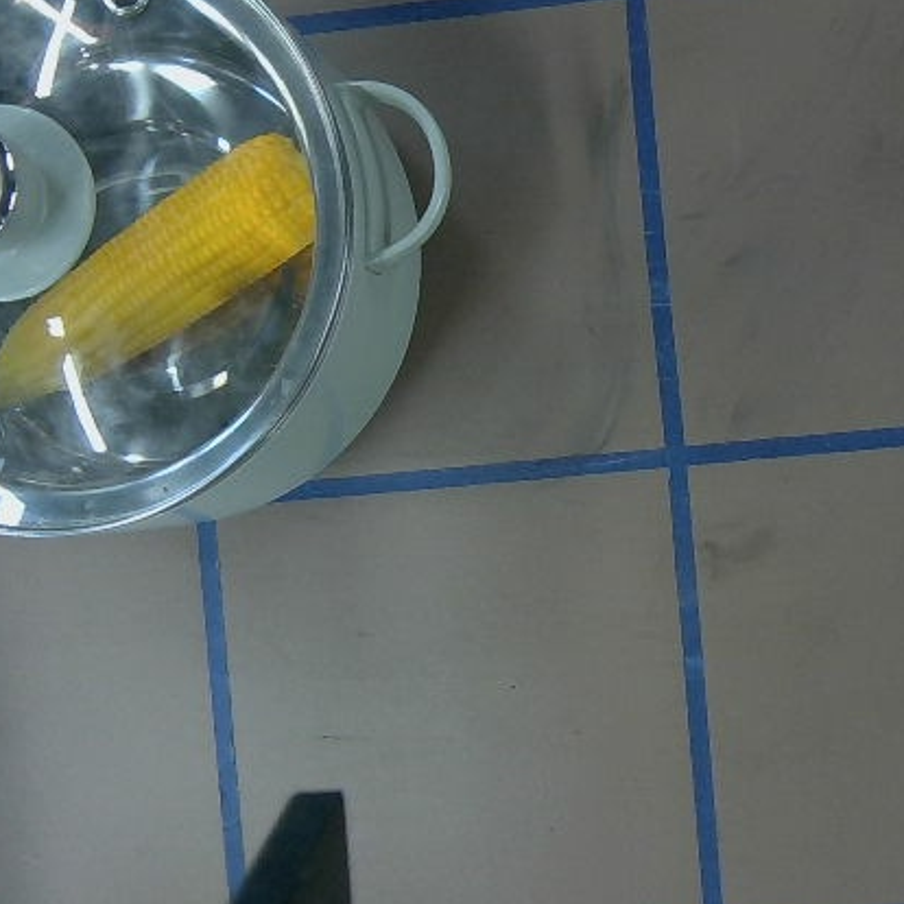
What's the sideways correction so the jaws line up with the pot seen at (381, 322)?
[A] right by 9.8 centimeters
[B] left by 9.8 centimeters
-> [B] left by 9.8 centimeters
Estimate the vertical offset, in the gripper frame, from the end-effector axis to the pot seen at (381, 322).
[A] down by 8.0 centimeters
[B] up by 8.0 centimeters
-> [B] up by 8.0 centimeters
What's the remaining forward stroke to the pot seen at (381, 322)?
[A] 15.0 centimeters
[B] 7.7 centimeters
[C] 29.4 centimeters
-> [C] 29.4 centimeters
